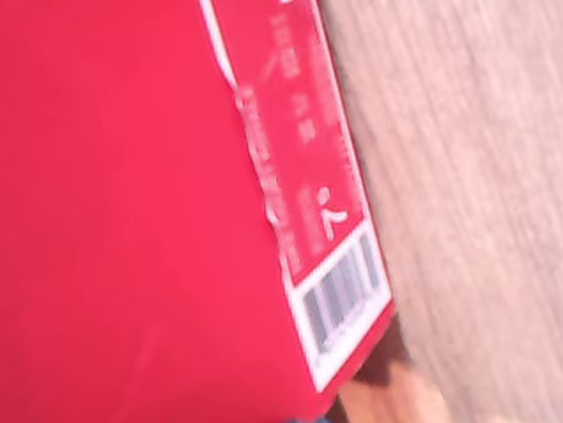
How far away from the viewer does the spot at pixel x=501, y=174 sit?
A: 15.9 centimeters B: 7.9 centimeters
A
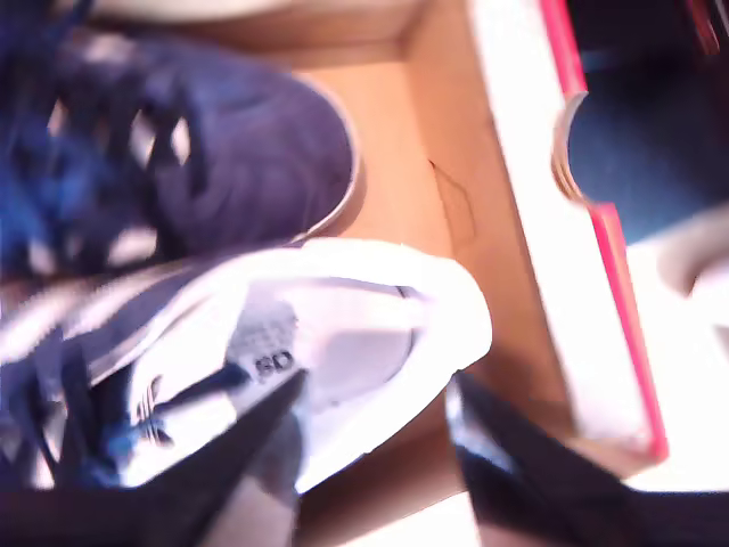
How far away from the viewer does the spot at pixel x=158, y=138 sit?
A: 17.7 centimeters B: 26.7 centimeters C: 11.7 centimeters D: 7.7 centimeters
A
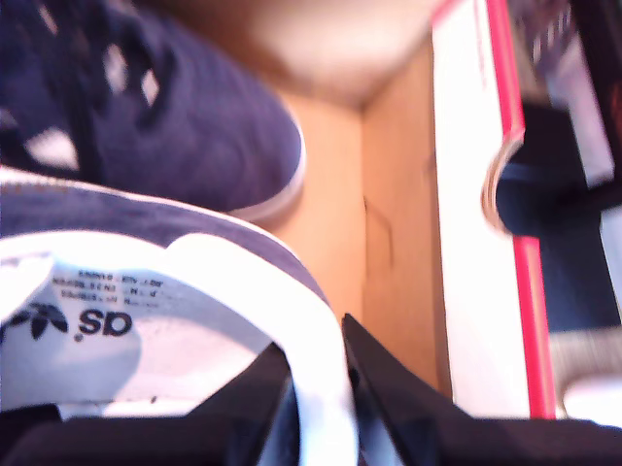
How far away from the viewer does the spot at pixel x=490, y=106 sit?
A: 8.7 centimeters B: 17.2 centimeters
B
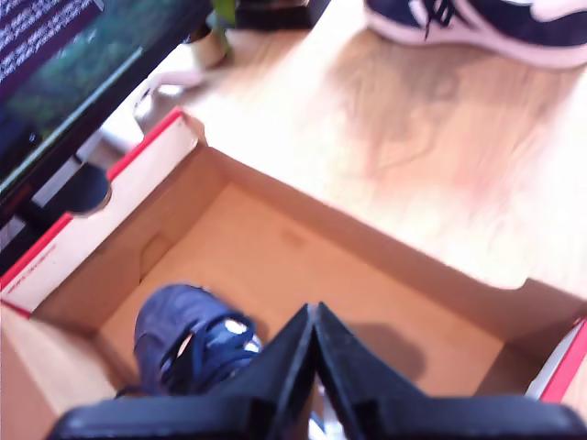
How far away from the viewer does the spot at pixel x=124, y=163 sit?
A: 70.5 centimeters B: 16.5 centimeters C: 8.0 centimeters D: 34.1 centimeters
D
